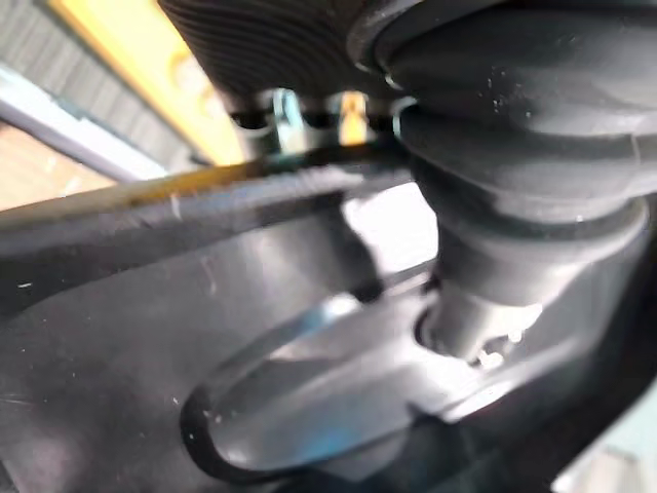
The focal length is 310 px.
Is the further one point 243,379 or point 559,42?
point 243,379

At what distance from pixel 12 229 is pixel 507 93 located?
0.099m

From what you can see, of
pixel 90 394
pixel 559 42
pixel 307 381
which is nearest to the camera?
pixel 559 42

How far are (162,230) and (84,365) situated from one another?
0.047m

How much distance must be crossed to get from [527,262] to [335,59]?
2.31 inches

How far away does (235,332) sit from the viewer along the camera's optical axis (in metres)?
0.099

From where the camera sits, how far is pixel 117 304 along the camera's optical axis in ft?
0.273

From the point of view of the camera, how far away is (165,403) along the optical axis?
0.356 ft

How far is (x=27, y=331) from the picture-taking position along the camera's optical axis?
0.077m

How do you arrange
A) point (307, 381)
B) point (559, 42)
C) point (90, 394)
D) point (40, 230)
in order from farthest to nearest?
1. point (307, 381)
2. point (90, 394)
3. point (40, 230)
4. point (559, 42)

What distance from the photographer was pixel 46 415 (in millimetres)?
94

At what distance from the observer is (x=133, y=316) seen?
86mm

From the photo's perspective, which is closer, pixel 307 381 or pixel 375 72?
pixel 375 72

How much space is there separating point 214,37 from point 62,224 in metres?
0.053

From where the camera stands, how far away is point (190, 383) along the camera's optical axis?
0.103 meters

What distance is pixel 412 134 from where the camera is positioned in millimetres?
65

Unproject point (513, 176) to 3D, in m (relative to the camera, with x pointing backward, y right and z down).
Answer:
(-0.049, 0.028, -0.012)

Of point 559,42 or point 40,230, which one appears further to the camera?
point 40,230

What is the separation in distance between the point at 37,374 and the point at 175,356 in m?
0.033

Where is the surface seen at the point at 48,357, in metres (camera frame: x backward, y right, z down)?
(-0.081, -0.076, 0.027)

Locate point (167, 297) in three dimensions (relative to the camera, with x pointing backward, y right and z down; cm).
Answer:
(-8.7, -4.8, 1.2)

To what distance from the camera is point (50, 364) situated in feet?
0.268

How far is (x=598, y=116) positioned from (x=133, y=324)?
0.364ft
